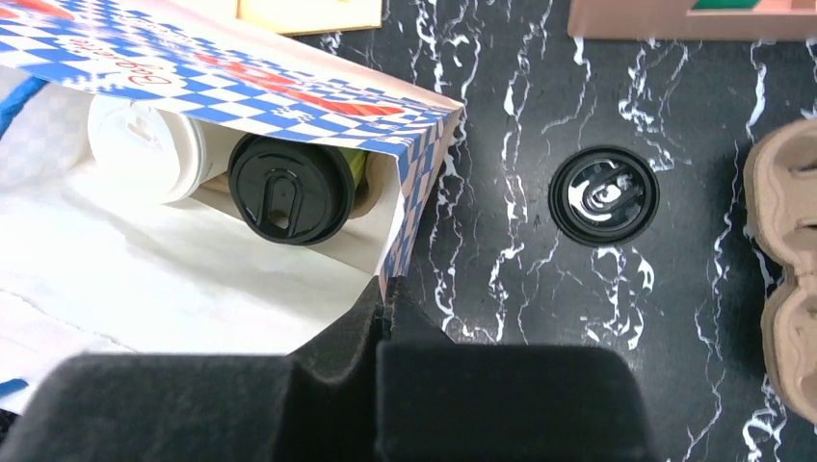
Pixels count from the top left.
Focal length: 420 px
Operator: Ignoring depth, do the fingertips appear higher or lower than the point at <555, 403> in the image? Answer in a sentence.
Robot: In the image, the fingertips appear higher than the point at <555, 403>.
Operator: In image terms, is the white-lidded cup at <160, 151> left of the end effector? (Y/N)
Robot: Y
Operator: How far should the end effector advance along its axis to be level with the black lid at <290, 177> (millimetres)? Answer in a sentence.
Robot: Counting only the direction the gripper points, the black lid at <290, 177> is ahead of the jaw tips by 119 mm.
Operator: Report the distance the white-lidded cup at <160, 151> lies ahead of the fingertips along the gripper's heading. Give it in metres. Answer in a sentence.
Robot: Measured along the approach axis, the fingertips are short of the white-lidded cup at <160, 151> by 0.144 m.
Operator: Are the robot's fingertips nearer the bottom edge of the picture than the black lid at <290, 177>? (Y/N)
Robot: Y.
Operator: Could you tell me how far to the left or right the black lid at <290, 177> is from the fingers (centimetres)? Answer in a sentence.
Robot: The lateral move that lines the hand up with the black lid at <290, 177> is 6.7 cm to the left.
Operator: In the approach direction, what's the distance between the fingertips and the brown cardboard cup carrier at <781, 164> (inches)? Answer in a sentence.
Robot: Only counting the approach direction, the brown cardboard cup carrier at <781, 164> is forward of the fingertip plane by 5.9 in.
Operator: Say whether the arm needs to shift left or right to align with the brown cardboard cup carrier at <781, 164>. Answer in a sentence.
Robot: To line up with the brown cardboard cup carrier at <781, 164>, the gripper must shift right.
